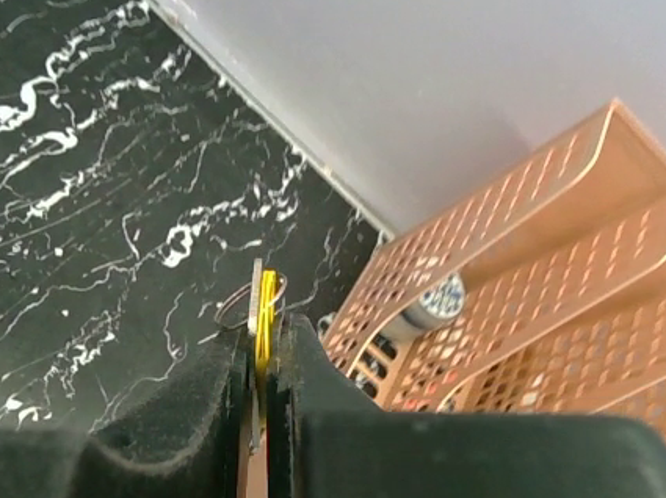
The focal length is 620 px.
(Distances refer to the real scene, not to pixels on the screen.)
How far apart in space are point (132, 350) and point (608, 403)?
362 mm

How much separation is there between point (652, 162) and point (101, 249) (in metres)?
0.417

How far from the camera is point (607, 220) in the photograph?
0.492 metres

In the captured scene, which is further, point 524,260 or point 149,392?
point 524,260

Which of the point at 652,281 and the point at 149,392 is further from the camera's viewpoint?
the point at 652,281

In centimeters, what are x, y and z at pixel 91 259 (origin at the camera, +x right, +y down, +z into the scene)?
(-18.8, 0.8, 47.1)

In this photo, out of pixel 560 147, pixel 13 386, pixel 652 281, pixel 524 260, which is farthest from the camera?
pixel 524 260

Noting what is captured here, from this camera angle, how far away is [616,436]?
36 mm

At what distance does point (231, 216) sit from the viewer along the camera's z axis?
1.829ft

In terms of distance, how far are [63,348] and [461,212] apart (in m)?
0.332

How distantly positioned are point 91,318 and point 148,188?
127 mm

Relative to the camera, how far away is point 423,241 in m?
0.550

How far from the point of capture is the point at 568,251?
0.510 meters

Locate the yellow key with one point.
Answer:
(264, 298)

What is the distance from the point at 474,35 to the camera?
0.519 meters

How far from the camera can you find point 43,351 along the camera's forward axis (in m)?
0.425

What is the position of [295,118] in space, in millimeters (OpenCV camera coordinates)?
(-40, -135, 639)

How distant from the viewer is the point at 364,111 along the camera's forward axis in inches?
24.03
